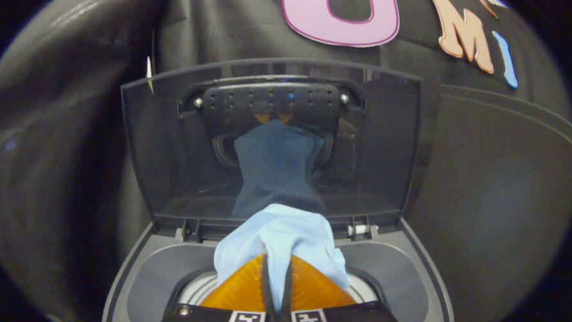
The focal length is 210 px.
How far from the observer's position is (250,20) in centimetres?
35.6

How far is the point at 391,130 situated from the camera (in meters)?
0.217

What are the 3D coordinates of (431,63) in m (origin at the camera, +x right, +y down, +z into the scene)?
(0.367, -0.289, 0.374)

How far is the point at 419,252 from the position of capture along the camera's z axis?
173mm

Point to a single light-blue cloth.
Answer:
[282, 233]

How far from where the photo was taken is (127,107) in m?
0.185

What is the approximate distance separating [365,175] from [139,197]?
40.5 cm

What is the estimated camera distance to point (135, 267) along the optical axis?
155 mm

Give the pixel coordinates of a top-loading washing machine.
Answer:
(149, 277)

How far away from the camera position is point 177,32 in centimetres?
31.0

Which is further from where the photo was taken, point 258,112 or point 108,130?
point 108,130

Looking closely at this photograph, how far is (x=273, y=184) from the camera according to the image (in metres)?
0.228

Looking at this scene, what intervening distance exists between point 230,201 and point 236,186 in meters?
0.024

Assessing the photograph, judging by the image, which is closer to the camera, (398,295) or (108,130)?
(398,295)

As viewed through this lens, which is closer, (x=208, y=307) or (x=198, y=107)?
(x=208, y=307)

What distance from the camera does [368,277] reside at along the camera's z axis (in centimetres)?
21.1

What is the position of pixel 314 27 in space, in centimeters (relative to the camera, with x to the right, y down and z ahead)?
(6.4, -33.5, 36.0)

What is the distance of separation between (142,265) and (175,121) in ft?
0.616

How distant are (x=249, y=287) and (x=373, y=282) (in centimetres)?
20.4
